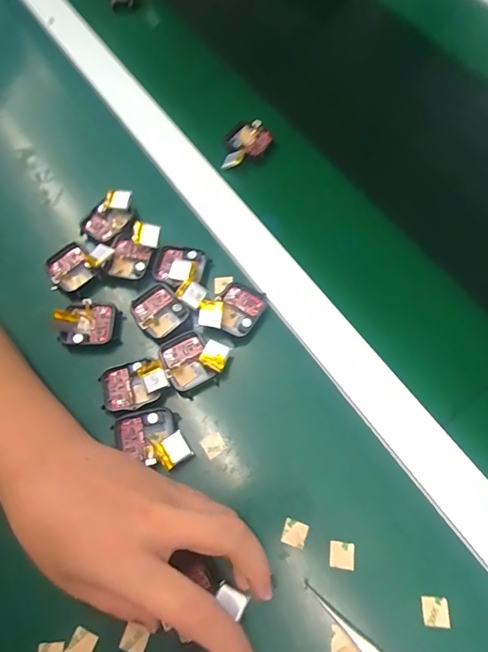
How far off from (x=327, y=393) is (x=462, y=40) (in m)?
0.66

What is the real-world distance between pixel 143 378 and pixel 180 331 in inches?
1.89

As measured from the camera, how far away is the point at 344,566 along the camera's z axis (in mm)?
265

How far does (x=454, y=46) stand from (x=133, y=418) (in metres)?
0.85

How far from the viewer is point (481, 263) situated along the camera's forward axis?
1.01 m

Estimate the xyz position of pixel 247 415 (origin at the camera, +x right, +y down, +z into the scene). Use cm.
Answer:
(0.6, 13.3, 61.3)

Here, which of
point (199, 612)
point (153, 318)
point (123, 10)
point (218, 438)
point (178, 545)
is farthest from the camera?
point (123, 10)

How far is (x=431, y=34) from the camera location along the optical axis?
721mm

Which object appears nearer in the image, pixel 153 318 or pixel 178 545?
pixel 178 545

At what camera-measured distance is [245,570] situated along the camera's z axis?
22.7 cm

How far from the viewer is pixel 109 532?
0.22 m

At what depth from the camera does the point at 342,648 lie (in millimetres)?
250

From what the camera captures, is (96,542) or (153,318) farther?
(153,318)

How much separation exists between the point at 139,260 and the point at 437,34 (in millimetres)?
719

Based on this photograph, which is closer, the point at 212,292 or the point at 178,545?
the point at 178,545

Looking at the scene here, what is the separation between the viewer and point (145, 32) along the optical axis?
22.31 inches

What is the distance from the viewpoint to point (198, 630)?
19.8cm

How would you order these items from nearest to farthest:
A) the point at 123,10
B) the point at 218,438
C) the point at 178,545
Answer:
the point at 178,545
the point at 218,438
the point at 123,10

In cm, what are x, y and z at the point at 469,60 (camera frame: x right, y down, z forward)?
(40.3, -47.4, 73.3)

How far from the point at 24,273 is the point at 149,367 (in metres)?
0.16

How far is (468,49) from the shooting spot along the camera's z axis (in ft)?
2.39

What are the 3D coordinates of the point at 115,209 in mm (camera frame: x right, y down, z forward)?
(-116, -105, 370)

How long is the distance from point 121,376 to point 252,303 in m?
0.12
